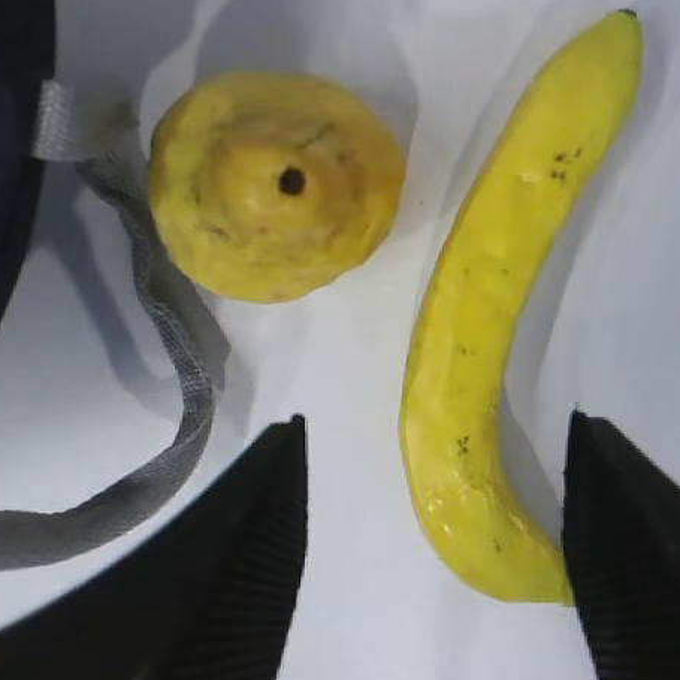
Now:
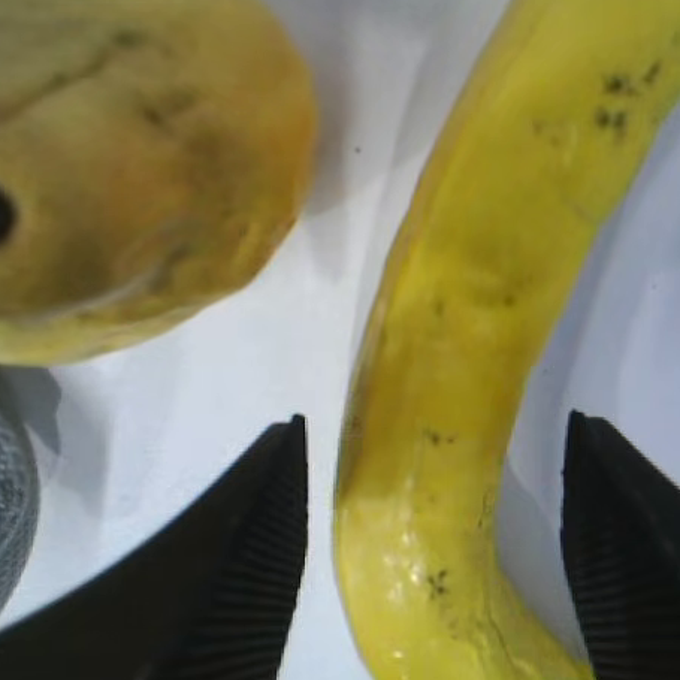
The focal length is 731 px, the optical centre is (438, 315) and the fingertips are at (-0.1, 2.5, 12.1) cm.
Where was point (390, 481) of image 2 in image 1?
[437, 378]
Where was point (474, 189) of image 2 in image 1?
[486, 208]
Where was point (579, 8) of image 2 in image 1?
[540, 121]
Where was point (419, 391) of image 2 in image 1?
[455, 322]
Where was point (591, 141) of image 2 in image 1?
[547, 185]
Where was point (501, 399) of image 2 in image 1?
[501, 331]
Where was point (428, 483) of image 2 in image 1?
[459, 379]
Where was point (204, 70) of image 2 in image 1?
[357, 144]
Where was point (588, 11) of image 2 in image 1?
[545, 122]
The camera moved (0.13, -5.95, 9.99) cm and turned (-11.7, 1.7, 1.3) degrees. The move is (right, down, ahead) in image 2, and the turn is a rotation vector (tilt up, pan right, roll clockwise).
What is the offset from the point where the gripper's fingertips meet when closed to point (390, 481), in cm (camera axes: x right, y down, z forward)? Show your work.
In image 1: (437, 378)
Lens distortion: small
With the camera's turn undone = (437, 378) rotated by (11.7, -1.7, -1.3) degrees = (415, 228)
Parallax in y = 228 - 481 = -253 px
Pixels from centre = 228 - 315 = -87 px
Depth = (focal length · move down - pixels from centre · move ahead) / parallax = (731 · (-5.95) - (-87) · 9.99) / (-253) = (-4349.45 - (-869.13)) / (-253) = -3480.32 / (-253) = 13.8 cm
Right of the camera = (x - centre x) · depth / focal length = (390 - 438) · 13.8 / 731 = -0.9 cm
Down from the camera = (y - centre y) · depth / focal length = (481 - 315) · 13.8 / 731 = 3.1 cm
Offset = (right, down, depth) - fingertips = (-0.9, 3.1, 13.8) - (-0.1, 2.5, 12.1) = (-0.8, 0.6, 1.7) cm
Between the fingers? maybe
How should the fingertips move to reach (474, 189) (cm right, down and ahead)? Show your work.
In image 1: (486, 208)
Lens distortion: small
With the camera's turn undone = (486, 208) rotated by (11.7, -1.7, -1.3) degrees = (462, 48)
Parallax in y = 48 - 189 = -141 px
Pixels from centre = 48 - 315 = -267 px
Depth = (focal length · move down - pixels from centre · move ahead) / parallax = (731 · (-5.95) - (-267) · 9.99) / (-141) = (-4349.45 - (-2667.33)) / (-141) = -1682.12 / (-141) = 11.9 cm
Right of the camera = (x - centre x) · depth / focal length = (474 - 438) · 11.9 / 731 = 0.6 cm
Down from the camera = (y - centre y) · depth / focal length = (189 - 315) · 11.9 / 731 = -2.1 cm
Offset = (right, down, depth) - fingertips = (0.6, -2.1, 11.9) - (-0.1, 2.5, 12.1) = (0.7, -4.6, -0.2) cm
Between the fingers? no
